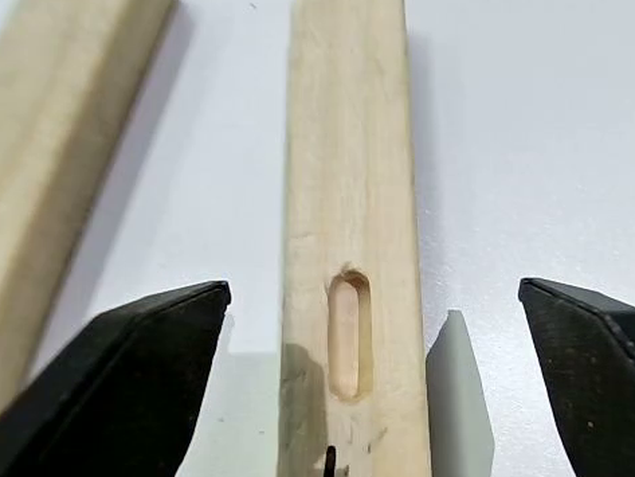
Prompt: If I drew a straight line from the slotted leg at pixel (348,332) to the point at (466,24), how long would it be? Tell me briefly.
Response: Approximately 13.0 cm.

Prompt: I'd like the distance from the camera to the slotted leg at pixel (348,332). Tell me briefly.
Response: Depth: 10.3 cm.

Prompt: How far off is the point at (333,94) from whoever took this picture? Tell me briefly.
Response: Its depth is about 12.8 cm.

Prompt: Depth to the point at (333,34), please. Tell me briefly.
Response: About 13.6 cm.

